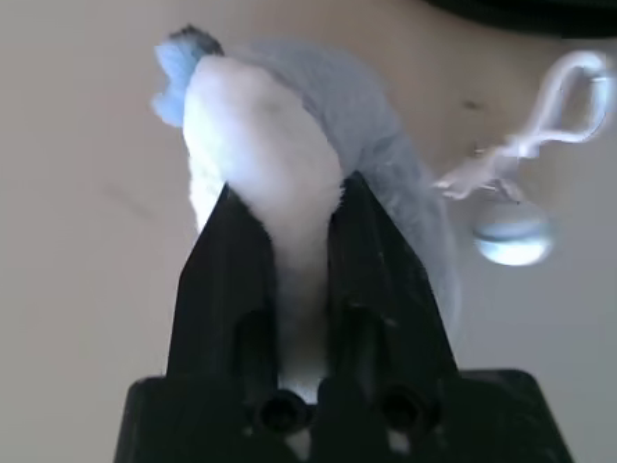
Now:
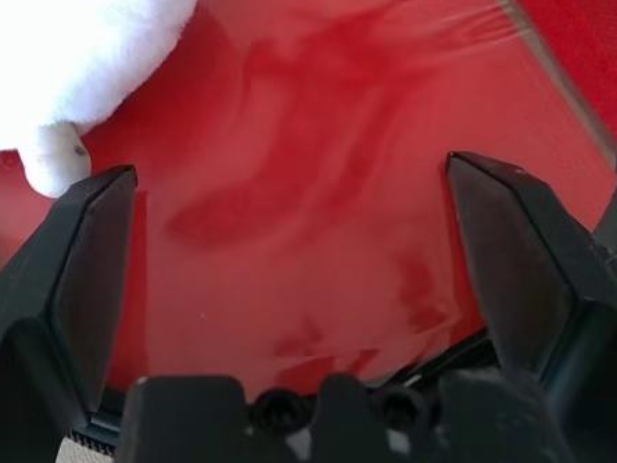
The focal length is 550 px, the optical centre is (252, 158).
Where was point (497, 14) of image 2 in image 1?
out of view
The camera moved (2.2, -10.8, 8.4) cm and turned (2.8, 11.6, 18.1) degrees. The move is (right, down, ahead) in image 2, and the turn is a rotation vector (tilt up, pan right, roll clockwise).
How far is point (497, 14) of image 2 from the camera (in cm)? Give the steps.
Same point in image 1: out of view, so can't triangulate
Depth ≈ 14.7 cm
